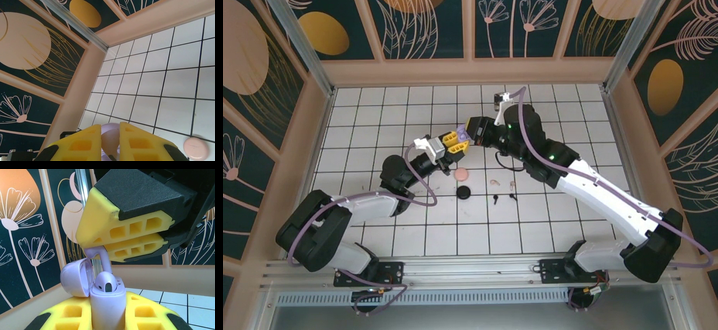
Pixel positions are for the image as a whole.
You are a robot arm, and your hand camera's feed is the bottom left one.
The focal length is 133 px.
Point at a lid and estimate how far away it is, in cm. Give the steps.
Position in the image: (75, 281)
Opposite edges: (77, 260), (77, 296)
Span in pixels = 296 - 260 = 36 px
Real span ≈ 2.0 cm
Distance = focal length · real span / span in pixels = 133 · 2.0 / 36 = 7.4 cm
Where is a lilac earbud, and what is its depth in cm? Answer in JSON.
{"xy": [105, 260], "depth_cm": 8.8}
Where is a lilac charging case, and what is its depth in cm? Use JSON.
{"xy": [107, 303], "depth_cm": 6.4}
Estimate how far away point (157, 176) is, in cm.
8.9
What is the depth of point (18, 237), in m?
0.504
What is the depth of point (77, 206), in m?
0.787
